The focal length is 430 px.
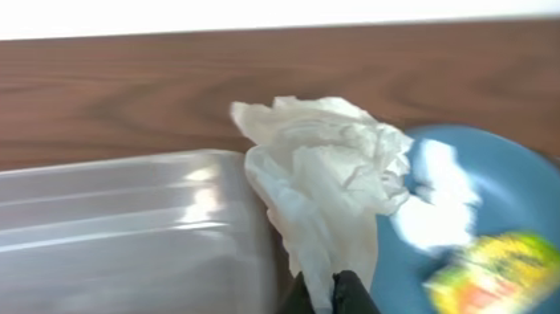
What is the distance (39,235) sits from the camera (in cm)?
35.9

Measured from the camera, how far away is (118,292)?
1.108ft

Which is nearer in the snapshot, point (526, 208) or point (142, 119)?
point (526, 208)

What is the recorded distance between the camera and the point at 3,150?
403 millimetres

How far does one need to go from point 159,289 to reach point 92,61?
25.2 centimetres

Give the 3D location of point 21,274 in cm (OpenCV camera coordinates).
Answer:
(-19.2, 8.8, 34.5)

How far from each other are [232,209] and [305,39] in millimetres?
216

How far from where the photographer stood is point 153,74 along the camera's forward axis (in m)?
0.449

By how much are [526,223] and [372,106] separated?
17.7cm

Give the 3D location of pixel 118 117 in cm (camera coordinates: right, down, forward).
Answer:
(-15.1, -3.8, 42.2)

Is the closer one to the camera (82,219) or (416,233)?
(416,233)

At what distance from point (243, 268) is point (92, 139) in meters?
0.187

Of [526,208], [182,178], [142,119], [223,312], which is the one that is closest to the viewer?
[182,178]

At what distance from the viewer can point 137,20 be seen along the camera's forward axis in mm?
465

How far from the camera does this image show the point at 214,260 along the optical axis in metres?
0.348

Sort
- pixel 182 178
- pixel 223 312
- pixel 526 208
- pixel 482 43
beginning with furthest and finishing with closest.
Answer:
1. pixel 482 43
2. pixel 526 208
3. pixel 223 312
4. pixel 182 178

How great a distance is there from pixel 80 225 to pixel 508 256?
1.131ft

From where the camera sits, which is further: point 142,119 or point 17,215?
point 142,119

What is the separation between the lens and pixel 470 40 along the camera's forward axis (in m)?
0.476

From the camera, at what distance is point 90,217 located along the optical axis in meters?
0.365

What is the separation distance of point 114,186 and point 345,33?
30.3cm

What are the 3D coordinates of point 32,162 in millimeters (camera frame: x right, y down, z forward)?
(-214, 4, 397)

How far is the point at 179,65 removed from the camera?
1.493ft
